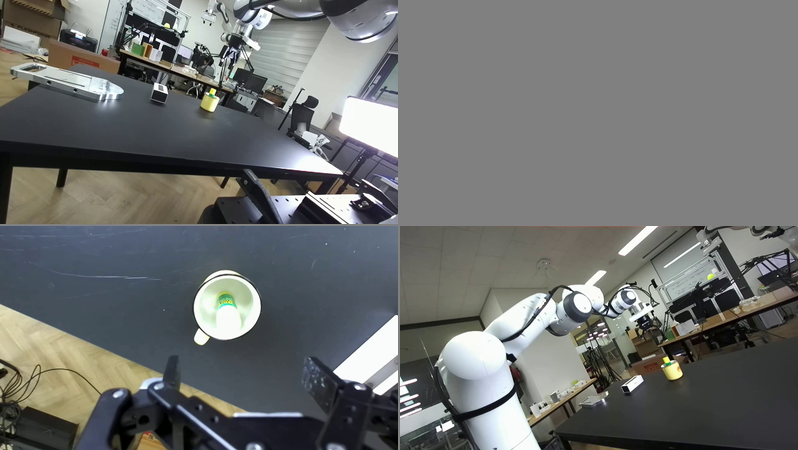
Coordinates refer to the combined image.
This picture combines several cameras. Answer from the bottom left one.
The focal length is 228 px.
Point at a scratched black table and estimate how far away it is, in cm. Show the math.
Pixel: (93, 297)
Opposite edges: (43, 322), (386, 322)
Apparent size = 386 - 43 = 343 px
True size ≈ 62.5 cm
Distance from the camera = focal length × true size / apparent size = 228 × 62.5 / 343 = 41.5 cm
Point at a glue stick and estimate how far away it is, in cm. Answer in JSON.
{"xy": [228, 310], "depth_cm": 30.3}
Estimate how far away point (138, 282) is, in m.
0.395
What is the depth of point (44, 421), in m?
1.475
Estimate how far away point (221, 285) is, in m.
0.368
